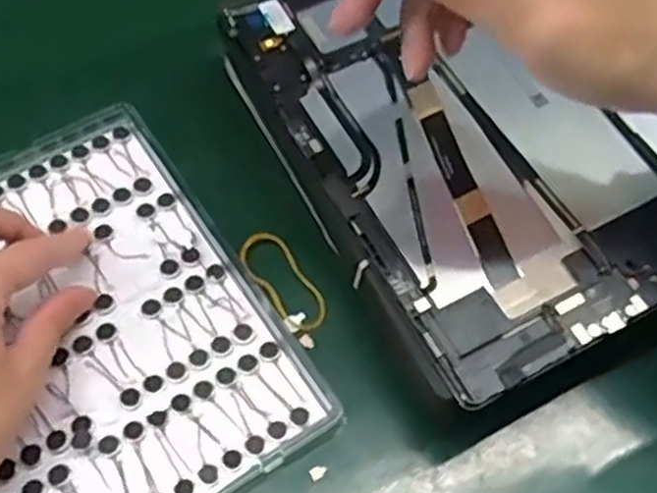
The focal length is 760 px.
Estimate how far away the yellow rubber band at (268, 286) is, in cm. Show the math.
Opposite edges: (251, 235), (318, 329)
True size ≈ 5.8 cm
Apparent size = √((318 - 251)² + (329 - 235)²) = 115 px
Depth = focal length · true size / apparent size = 760 · 5.8 / 115 = 38.3 cm
